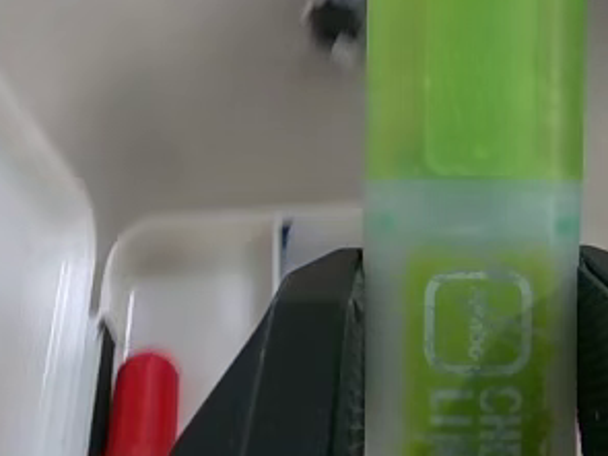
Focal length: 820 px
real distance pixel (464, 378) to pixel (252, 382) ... 2.5 cm.
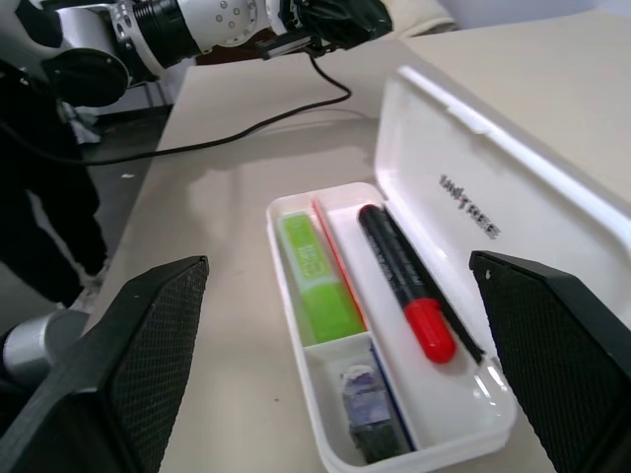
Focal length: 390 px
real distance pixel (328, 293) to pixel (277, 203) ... 9.1 cm.
